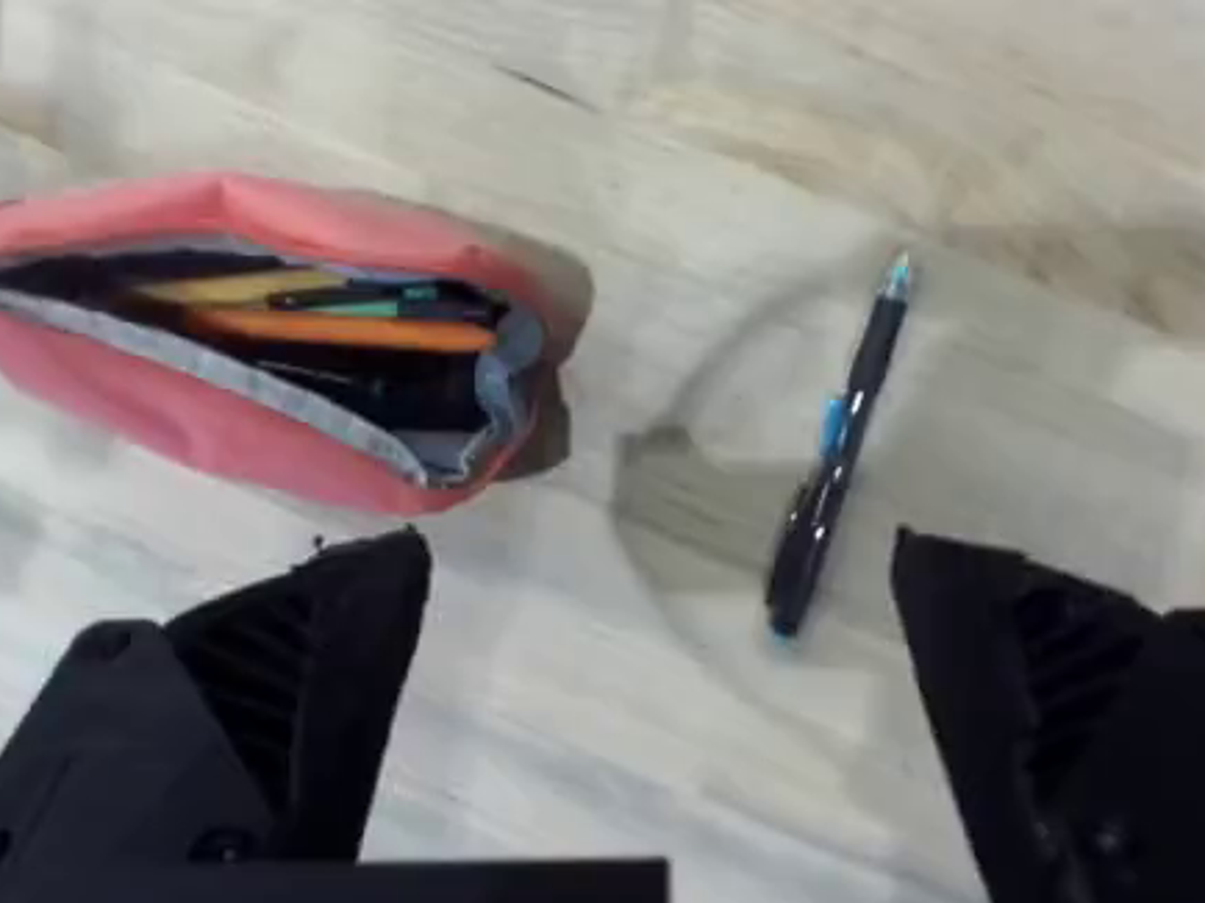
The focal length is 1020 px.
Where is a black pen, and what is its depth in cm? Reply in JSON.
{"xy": [834, 457], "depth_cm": 36.3}
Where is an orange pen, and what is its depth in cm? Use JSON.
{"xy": [323, 329], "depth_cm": 34.3}
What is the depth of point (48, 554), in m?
0.429
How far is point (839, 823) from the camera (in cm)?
39.1
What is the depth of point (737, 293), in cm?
36.3
